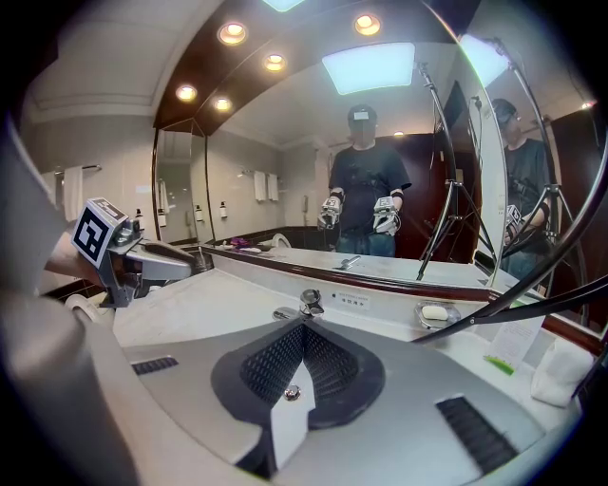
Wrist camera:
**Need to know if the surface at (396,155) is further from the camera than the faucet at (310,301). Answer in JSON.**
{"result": true}

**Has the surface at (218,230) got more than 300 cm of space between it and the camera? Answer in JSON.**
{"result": false}

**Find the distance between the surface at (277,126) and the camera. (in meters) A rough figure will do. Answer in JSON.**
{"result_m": 1.54}

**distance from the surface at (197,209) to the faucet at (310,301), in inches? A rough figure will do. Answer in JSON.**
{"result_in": 57}

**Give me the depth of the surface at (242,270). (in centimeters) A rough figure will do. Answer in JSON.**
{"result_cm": 64}

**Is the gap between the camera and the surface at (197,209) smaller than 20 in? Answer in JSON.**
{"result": false}

